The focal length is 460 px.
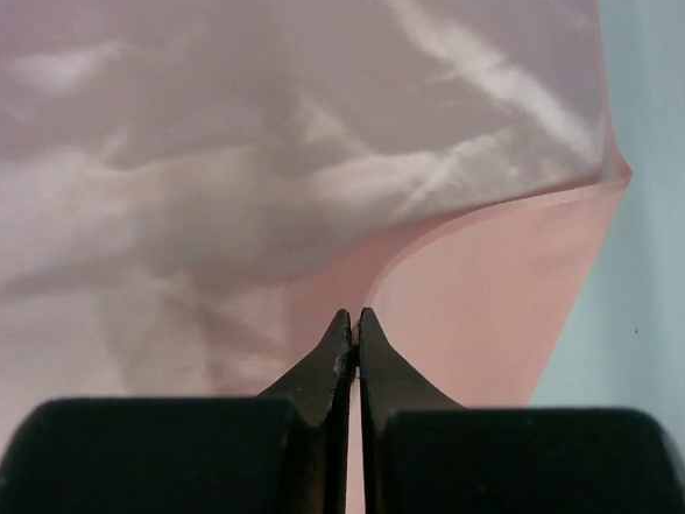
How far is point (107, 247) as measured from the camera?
0.193 metres

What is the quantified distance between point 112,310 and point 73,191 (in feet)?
0.168

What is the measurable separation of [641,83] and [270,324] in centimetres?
34.9

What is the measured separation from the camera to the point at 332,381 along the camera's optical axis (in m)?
0.089

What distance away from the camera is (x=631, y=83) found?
351 mm

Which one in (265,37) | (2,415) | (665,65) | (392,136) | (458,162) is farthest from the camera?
(665,65)

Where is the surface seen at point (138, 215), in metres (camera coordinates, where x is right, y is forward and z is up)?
(-0.088, 0.198, 0.018)

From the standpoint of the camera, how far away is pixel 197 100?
8.11 inches

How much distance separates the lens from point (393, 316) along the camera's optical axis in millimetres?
261

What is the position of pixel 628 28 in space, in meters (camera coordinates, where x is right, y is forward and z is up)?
(0.222, 0.345, 0.178)

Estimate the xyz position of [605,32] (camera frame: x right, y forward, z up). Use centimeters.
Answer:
(19.6, 33.2, 16.8)

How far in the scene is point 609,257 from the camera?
348 mm

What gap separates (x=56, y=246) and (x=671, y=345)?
468mm

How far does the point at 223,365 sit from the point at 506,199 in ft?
0.661

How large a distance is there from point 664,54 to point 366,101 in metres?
0.297

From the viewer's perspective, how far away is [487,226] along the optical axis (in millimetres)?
287

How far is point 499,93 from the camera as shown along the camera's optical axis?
287 mm

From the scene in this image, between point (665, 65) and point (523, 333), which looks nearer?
point (523, 333)

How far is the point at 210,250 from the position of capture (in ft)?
0.696

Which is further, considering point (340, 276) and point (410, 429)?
point (340, 276)

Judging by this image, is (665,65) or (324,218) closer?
(324,218)

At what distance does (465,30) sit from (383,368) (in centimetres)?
24.7

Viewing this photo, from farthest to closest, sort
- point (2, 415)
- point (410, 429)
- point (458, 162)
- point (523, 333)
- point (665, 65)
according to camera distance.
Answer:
1. point (665, 65)
2. point (523, 333)
3. point (458, 162)
4. point (2, 415)
5. point (410, 429)
